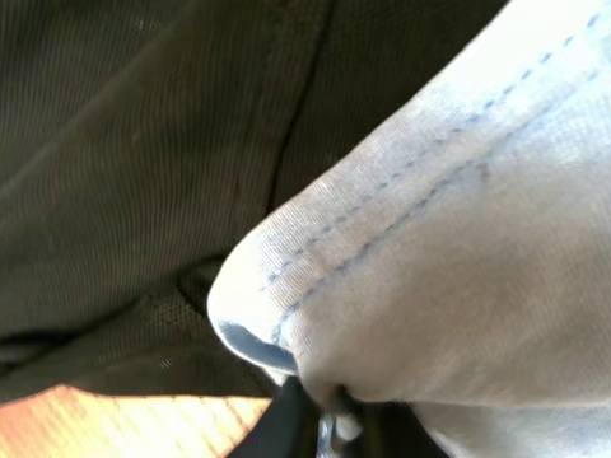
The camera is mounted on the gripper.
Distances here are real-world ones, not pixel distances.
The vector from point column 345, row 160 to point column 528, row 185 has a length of 3.9 cm.
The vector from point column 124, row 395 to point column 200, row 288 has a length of 4.1 cm.
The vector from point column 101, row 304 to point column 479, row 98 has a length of 10.5 cm.
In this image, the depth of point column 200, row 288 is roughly 10.7 cm.
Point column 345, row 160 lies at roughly 8.9 cm from the camera.
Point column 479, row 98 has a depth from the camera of 8.0 cm.
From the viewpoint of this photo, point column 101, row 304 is 11.3 cm away.
